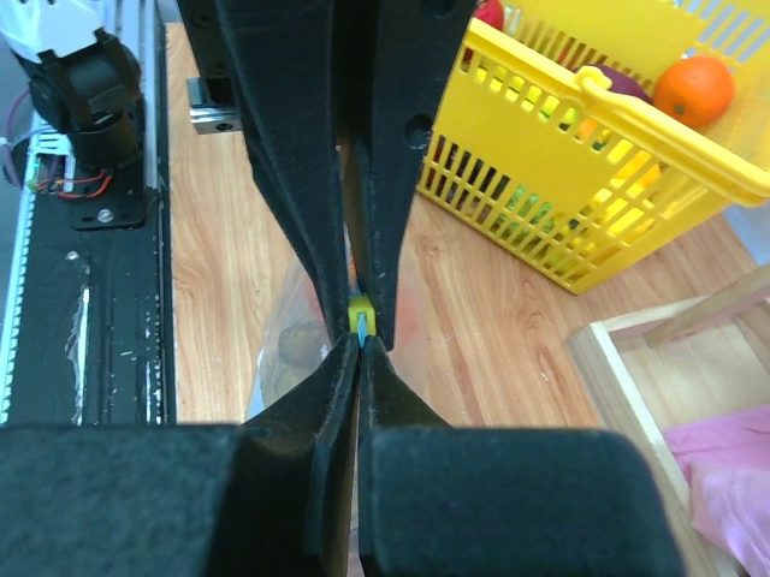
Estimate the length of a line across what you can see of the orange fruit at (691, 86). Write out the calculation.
Physical span: about 7.5 cm
Edge pixels: (666, 71), (727, 107)
Apparent span = sqrt((727 - 666)^2 + (107 - 71)^2) = 71 px
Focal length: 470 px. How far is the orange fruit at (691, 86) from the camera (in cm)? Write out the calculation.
Distance from the camera = focal length * physical span / apparent span = 470 * 7.5 / 71 = 49.6 cm
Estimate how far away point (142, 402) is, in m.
0.404
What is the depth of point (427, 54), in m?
0.102
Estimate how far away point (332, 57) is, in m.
0.107
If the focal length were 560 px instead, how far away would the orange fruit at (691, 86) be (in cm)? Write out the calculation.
Distance from the camera = focal length * physical span / apparent span = 560 * 7.5 / 71 = 59.2 cm
